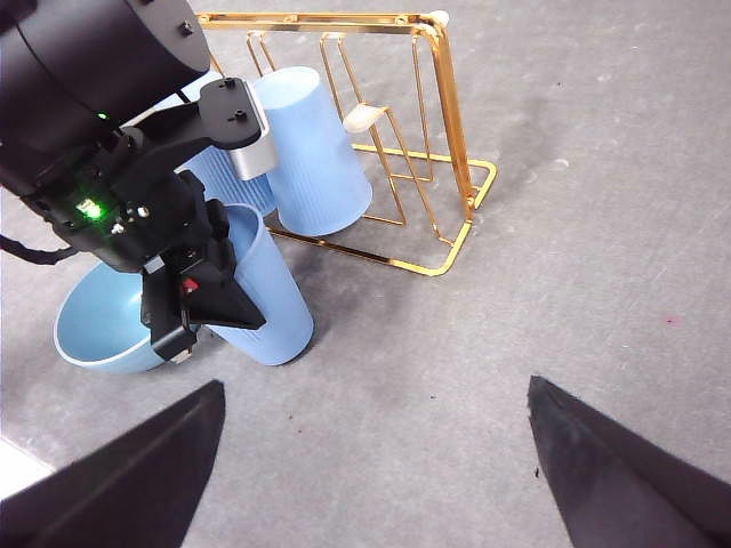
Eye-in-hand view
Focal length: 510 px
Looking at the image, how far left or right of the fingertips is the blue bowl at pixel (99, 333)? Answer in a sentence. The lateral offset of the blue bowl at pixel (99, 333) from the gripper fingertips is 23.5cm to the left.
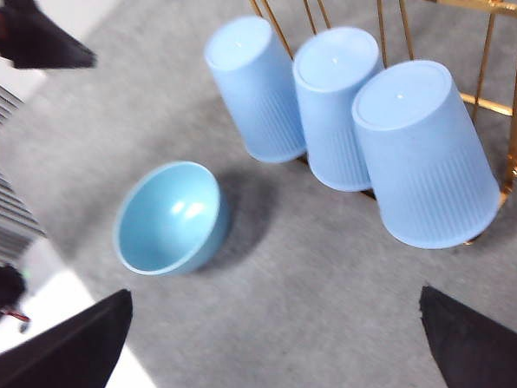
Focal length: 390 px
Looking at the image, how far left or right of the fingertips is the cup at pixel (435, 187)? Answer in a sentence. The lateral offset of the cup at pixel (435, 187) from the gripper fingertips is 9.3cm to the right.
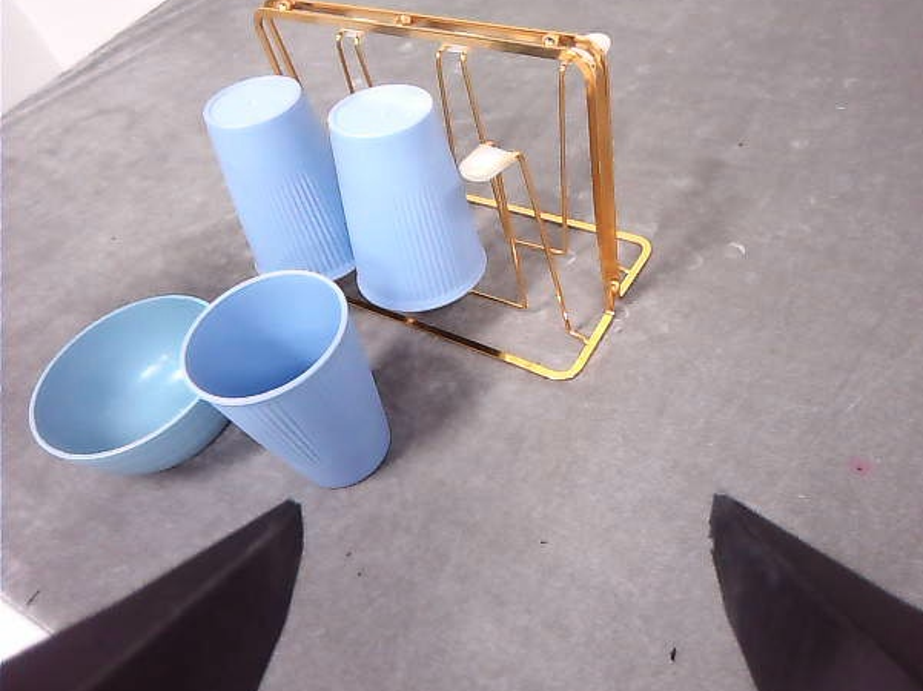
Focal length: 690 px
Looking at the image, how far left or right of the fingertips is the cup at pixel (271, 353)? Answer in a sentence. The lateral offset of the cup at pixel (271, 353) from the gripper fingertips is 12.6cm to the left.
